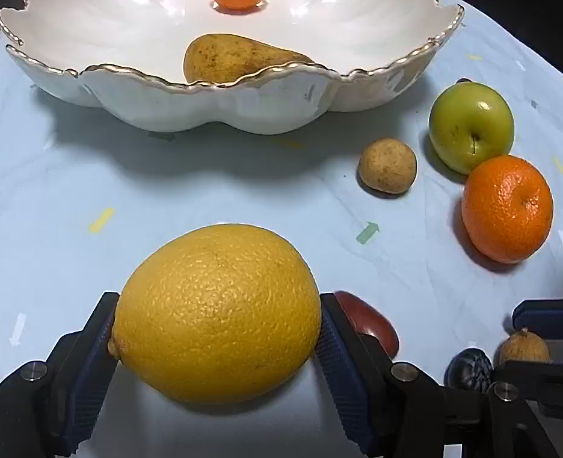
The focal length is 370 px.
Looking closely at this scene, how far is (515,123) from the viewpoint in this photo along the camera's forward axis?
8.25 inches

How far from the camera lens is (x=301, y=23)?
0.802 ft

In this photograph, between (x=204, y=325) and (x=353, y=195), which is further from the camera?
(x=353, y=195)

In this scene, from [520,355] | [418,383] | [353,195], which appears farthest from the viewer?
[353,195]

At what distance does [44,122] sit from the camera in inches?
7.07

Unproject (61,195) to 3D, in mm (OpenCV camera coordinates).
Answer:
(-105, -15, 154)

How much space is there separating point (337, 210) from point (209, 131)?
0.08 metres

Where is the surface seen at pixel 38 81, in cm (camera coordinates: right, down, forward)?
(-10.7, -6.6, 13.0)

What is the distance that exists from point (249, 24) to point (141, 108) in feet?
0.51

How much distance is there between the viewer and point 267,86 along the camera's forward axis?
116mm

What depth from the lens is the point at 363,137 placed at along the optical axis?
0.19m

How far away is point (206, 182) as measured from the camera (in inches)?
6.57

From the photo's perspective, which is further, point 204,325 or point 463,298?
point 463,298

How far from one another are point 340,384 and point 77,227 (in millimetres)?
127

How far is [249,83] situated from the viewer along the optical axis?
114 mm

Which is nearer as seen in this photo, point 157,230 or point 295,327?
point 295,327

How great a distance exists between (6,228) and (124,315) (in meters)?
0.11

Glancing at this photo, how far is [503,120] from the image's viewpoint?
15.4 cm

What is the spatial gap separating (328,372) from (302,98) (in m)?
0.09

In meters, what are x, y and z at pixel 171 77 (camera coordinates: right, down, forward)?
(-0.064, -0.090, 0.201)

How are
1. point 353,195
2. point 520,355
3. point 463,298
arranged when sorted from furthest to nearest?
point 353,195, point 463,298, point 520,355

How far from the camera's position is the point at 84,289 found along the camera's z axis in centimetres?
13.3

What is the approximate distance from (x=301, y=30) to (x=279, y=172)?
0.13 m
